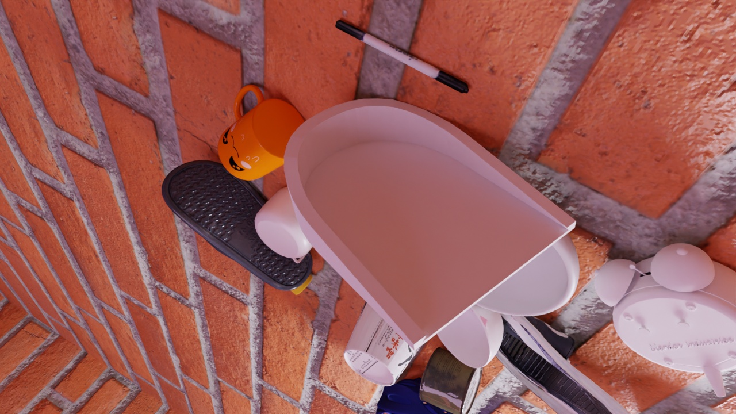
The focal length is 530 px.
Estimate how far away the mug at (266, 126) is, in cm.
67.3
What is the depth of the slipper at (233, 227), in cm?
84.3
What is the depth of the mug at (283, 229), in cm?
78.6
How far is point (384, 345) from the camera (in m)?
0.748
